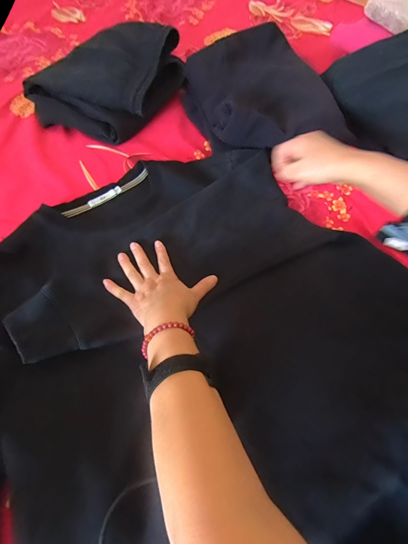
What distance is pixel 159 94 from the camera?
0.59 metres

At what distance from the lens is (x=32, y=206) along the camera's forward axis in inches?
18.97

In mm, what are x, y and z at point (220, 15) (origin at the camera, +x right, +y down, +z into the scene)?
(57, -897, 936)

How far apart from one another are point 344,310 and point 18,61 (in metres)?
1.03

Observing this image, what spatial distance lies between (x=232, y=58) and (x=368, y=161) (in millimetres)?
424

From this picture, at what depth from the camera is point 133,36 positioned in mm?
596

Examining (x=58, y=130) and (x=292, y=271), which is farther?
(x=58, y=130)

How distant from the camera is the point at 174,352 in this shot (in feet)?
0.87

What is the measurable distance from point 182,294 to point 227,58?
537 millimetres

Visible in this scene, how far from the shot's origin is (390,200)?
33.5 centimetres

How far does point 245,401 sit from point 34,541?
0.22 meters

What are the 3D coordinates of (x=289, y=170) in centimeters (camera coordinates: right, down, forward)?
(12.5, -14.8, 39.1)

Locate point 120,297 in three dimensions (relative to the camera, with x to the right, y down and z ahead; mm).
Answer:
(-124, 38, 399)

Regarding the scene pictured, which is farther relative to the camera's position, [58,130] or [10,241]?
[58,130]

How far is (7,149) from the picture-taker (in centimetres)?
54.5

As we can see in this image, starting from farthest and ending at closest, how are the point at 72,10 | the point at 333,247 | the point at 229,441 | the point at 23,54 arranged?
the point at 72,10 > the point at 23,54 > the point at 333,247 > the point at 229,441

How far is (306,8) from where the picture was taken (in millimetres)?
947

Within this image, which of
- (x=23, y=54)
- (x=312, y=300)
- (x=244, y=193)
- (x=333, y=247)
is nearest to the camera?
(x=312, y=300)

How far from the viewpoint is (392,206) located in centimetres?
33.8

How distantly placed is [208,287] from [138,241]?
148mm

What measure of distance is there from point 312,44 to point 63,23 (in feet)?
2.62

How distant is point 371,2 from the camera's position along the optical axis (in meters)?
0.69

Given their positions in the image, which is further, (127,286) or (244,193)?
(244,193)
